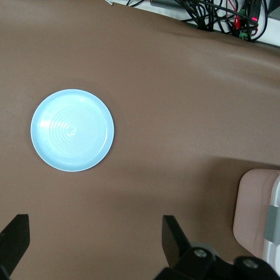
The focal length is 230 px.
Would a 0.1 meters advance of the TCP along its approach vector fall short of the white lidded box at pixel (277, 215)? True or false?
Answer:
True
By how much, and which way, is the white lidded box at pixel (277, 215) off to the side of the gripper in meters?
Answer:
0.32 meters to the right
Tell me the sideways offset of the blue plate at pixel (73, 130) relative to the end effector. (Unit: meters)
Answer:
0.07 meters to the left
Along the approach direction, how far must the gripper still advance to reach the blue plate at pixel (73, 130) in meters?
Answer:
0.36 meters
Up or down in the image to point at the blue plate at pixel (73, 130)?
Answer:
Up
